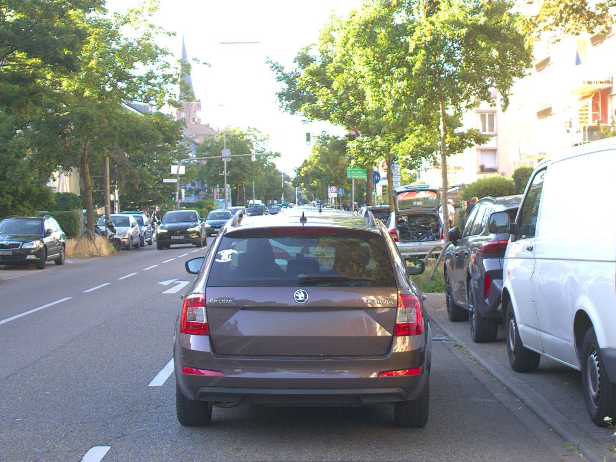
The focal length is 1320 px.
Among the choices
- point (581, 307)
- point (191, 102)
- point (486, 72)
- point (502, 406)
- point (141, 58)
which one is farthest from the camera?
point (191, 102)

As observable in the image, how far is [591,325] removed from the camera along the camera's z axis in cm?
918

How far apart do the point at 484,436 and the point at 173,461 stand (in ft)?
7.18

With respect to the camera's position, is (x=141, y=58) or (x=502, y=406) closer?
(x=502, y=406)

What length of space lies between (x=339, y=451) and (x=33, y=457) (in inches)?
74.9

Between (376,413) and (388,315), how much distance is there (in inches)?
25.9

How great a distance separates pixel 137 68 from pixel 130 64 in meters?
5.10

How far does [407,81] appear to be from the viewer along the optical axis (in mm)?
24365

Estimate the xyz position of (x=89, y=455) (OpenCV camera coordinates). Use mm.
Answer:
(-1353, 1378, 8162)

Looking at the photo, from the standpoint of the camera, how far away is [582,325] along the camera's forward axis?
9211 mm

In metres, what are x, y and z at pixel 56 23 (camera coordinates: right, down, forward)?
(-5.91, -4.83, 30.93)

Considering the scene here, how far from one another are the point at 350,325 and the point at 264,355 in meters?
0.55

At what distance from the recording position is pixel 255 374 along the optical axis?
8027 millimetres

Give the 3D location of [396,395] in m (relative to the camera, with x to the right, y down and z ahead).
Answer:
(0.54, 0.99, 8.05)

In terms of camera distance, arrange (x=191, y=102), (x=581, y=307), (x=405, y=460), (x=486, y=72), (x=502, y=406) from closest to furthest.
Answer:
(x=405, y=460), (x=581, y=307), (x=502, y=406), (x=486, y=72), (x=191, y=102)

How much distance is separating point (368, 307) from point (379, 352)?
29 centimetres

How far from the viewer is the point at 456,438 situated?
28.9ft

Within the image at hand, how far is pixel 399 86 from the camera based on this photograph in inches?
964

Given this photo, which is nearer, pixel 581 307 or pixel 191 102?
pixel 581 307

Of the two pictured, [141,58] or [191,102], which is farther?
[191,102]

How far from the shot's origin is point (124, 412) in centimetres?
994

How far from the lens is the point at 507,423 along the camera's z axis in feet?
31.0

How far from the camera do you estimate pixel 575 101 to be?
213ft
